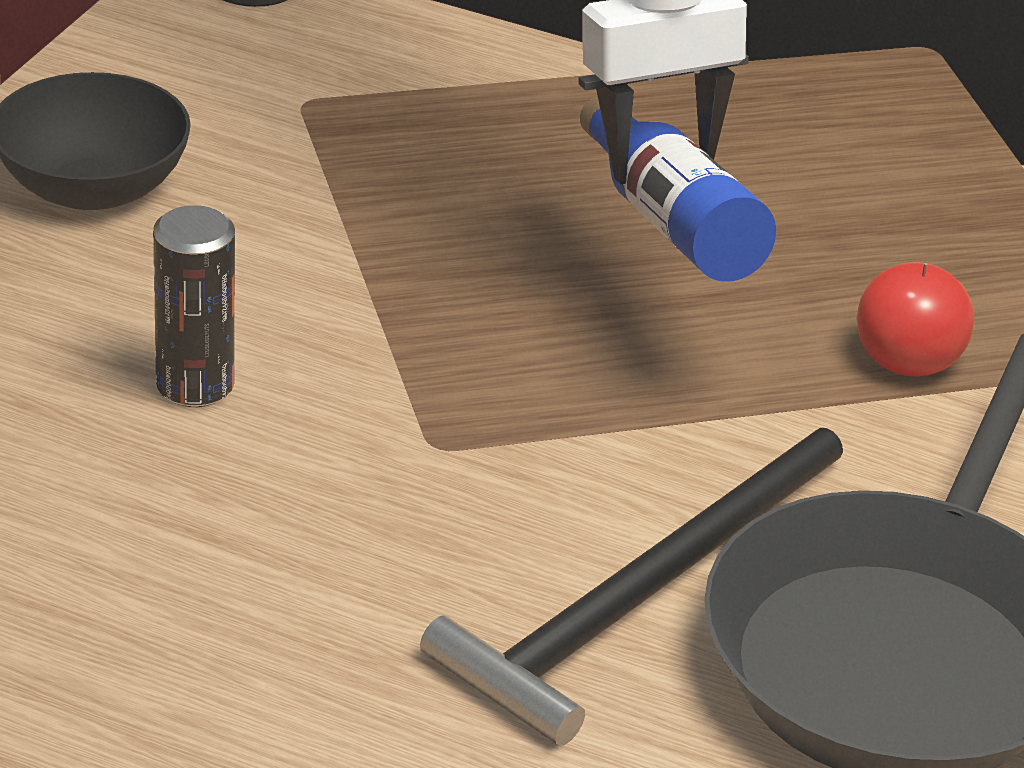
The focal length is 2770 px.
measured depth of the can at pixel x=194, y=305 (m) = 1.81
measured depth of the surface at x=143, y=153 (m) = 2.09
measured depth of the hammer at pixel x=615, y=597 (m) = 1.71
